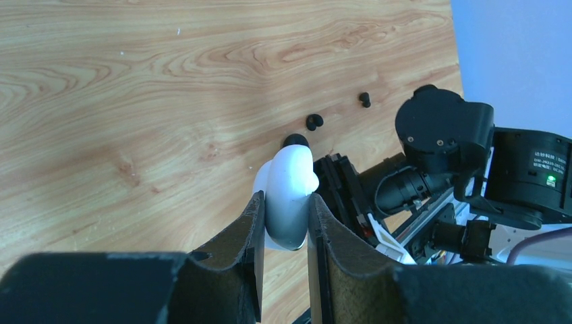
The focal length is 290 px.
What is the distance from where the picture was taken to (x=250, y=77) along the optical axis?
371mm

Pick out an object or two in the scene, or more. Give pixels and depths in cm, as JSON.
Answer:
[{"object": "white charging case", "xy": [289, 181], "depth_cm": 13.5}]

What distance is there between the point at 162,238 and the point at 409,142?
0.263 m

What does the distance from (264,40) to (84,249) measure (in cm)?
31.1

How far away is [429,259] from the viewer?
0.648 m

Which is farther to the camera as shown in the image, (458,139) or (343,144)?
(343,144)

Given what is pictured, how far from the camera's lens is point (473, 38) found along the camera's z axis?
0.712 m

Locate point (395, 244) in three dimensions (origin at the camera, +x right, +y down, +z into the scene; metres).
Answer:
(0.107, 0.081, 0.298)

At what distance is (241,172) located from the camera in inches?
14.42

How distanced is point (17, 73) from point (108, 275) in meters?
0.304

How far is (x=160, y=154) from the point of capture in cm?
30.8

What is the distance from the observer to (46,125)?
25.0cm

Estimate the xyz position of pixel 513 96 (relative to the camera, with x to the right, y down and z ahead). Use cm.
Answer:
(54.2, -16.7, 70.3)

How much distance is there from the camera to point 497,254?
519mm

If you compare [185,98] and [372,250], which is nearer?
[372,250]

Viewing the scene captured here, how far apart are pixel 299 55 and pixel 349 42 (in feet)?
0.376

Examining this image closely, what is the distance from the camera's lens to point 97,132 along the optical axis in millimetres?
273

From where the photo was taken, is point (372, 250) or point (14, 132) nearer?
point (372, 250)
